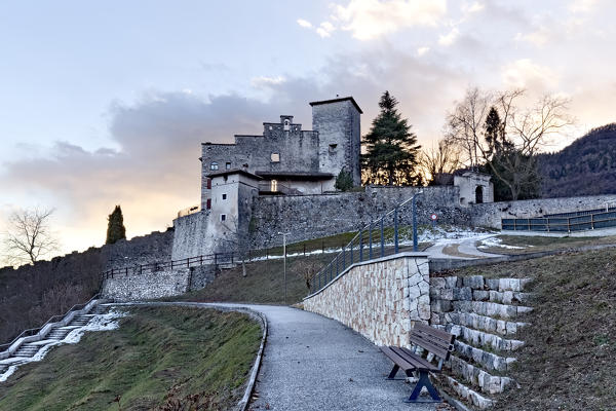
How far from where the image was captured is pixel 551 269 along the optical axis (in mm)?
7516

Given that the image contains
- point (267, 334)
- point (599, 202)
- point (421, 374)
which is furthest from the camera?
point (599, 202)

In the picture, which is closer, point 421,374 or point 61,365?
point 421,374

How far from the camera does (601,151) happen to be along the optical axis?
71.9 m

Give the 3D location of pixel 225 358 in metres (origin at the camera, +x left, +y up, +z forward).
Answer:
(2.09, -3.85, 12.05)

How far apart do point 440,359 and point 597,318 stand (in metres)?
2.19

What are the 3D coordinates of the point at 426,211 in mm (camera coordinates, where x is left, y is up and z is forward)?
(-10637, -507, 42750)

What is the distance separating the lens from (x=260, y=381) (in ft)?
25.3

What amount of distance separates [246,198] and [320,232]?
7648 millimetres

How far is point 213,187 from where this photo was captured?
45438mm

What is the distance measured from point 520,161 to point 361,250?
40.9 m

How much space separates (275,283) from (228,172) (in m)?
14.6

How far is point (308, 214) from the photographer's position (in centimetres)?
4444

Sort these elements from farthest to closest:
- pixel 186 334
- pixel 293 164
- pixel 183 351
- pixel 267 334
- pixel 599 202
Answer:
pixel 293 164 > pixel 599 202 > pixel 186 334 > pixel 183 351 > pixel 267 334

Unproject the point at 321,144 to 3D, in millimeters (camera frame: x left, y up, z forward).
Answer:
(-1557, 6862, 53531)

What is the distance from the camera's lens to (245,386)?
7594 millimetres

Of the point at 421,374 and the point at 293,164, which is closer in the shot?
the point at 421,374

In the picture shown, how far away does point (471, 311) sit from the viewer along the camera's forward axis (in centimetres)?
755

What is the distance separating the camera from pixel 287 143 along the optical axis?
5331cm

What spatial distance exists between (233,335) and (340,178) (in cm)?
3398

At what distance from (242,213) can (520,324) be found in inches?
1521

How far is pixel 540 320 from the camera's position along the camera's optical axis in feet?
20.6

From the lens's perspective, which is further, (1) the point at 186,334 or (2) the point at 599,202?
(2) the point at 599,202
